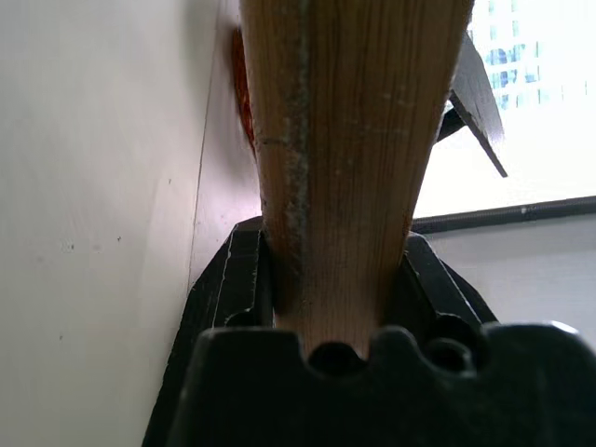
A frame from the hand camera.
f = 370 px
- In the actual world, the point at (364, 55) is how far from the light-wood rail at (358, 148)? Reply in plain English.
- The straight-line distance between the point at (364, 55) and the light-wood rail at (358, 148) is 0.6 inches.
- How far from the camera would you say the point at (403, 253) is? Reply in plain English.
- The point at (403, 253) appears at a camera distance of 3.2 inches.
- Distance, the point at (430, 274) to the point at (458, 331)? Reply in plain English.
- The point at (430, 274) and the point at (458, 331) are 0.5 inches apart.
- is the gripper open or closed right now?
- open, around the wood
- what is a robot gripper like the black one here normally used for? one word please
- grasping
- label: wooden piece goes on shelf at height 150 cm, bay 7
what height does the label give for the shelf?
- the label gives a shelf height of 150 cm.
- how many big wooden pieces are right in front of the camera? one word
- one
- How far does the point at (437, 299) lie from the point of view of this shot? Reply in plain English.
- The point at (437, 299) has a depth from the camera of 2.6 inches.
